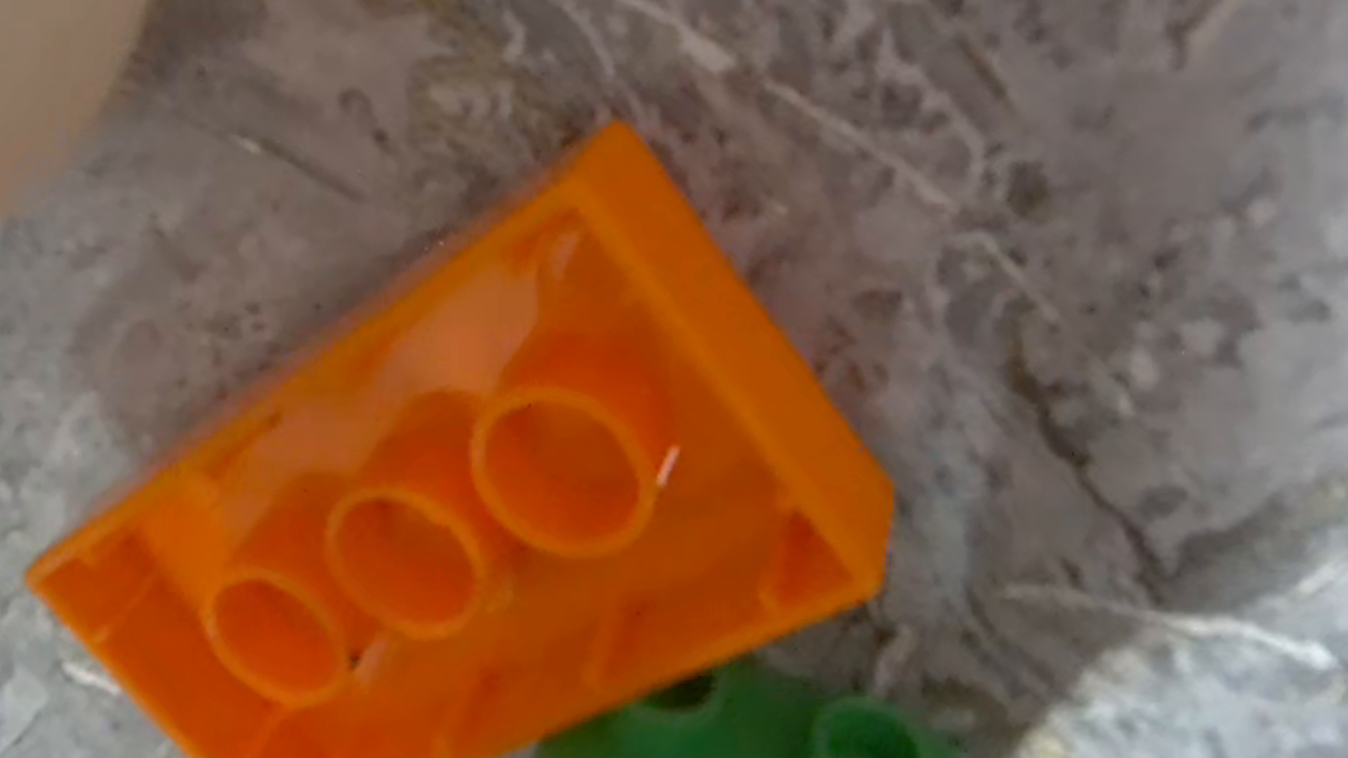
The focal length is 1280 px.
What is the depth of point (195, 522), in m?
0.100
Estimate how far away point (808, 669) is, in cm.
10.5
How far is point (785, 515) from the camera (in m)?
0.082
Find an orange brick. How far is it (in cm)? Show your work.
Position in the image: (556, 482)
Edge pixels: (322, 345), (599, 711)
Size in the image = √((599 - 322)² + (711 - 345)²) = 459 px
Actual size ≈ 3.1 cm
Depth = focal length · actual size / size in the image = 1280 · 3.1 / 459 = 8.6 cm
